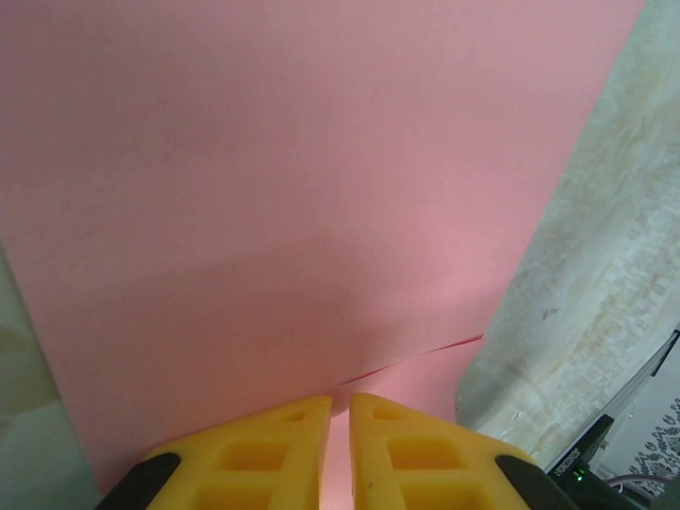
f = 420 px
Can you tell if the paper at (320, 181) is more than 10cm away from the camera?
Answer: Nope.
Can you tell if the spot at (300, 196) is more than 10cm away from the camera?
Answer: Nope.
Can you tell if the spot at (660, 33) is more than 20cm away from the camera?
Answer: Nope.
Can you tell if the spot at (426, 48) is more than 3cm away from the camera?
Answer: Yep.
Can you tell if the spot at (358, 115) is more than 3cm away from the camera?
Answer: Yep.
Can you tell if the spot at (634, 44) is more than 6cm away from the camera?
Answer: Yep.
